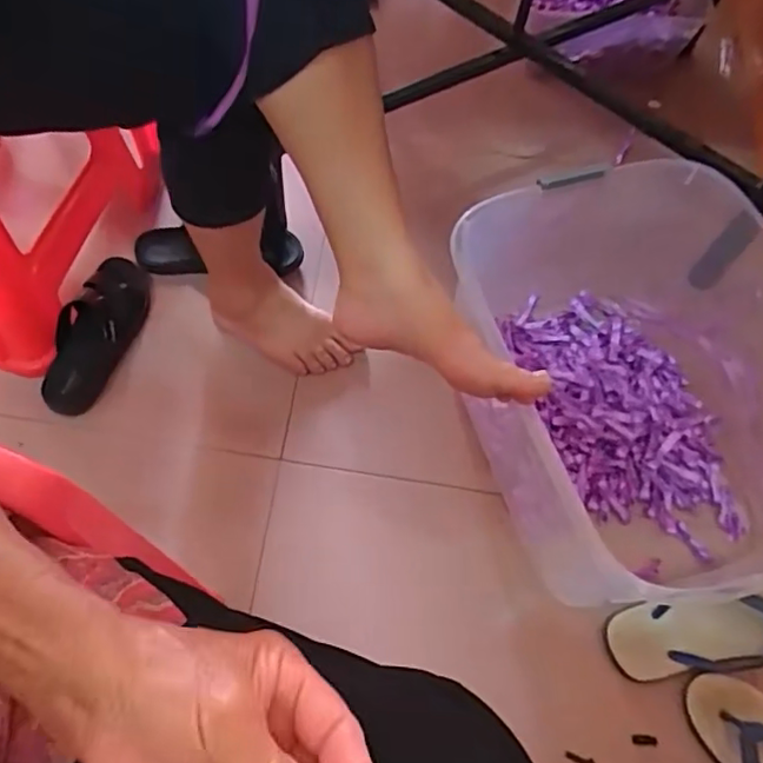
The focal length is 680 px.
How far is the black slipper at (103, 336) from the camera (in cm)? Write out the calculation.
Opposite edges: (135, 263), (48, 407)
True size parallel to the image plane ≈ 24.2 cm
Size in pixels = √((135 − 48)² + (407 − 263)²) = 168 px
Depth = focal length × true size / size in pixels = 680 × 24.2 / 168 = 98.0 cm
